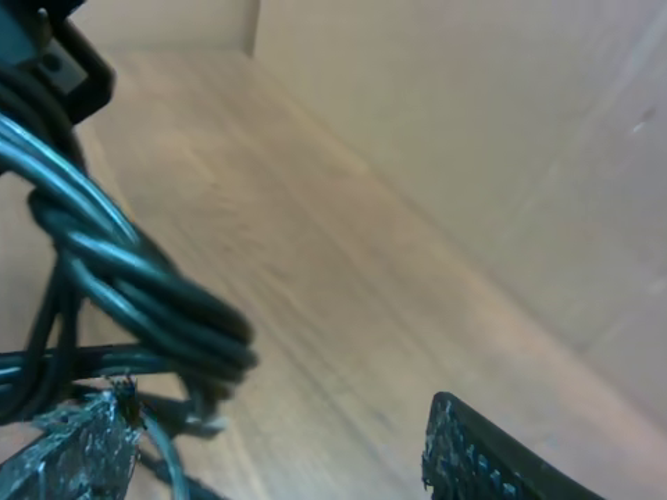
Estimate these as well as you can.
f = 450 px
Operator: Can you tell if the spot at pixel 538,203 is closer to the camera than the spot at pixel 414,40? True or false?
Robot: true
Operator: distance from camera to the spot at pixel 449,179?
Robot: approx. 61.6 centimetres
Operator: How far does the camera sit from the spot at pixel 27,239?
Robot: approx. 43.4 centimetres
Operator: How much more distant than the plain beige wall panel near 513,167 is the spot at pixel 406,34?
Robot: approx. 8.7 centimetres
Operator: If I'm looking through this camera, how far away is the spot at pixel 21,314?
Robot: approx. 37.0 centimetres
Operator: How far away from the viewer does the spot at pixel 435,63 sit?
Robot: approx. 60.4 centimetres
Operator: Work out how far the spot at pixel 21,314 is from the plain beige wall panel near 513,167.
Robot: approx. 53.5 centimetres
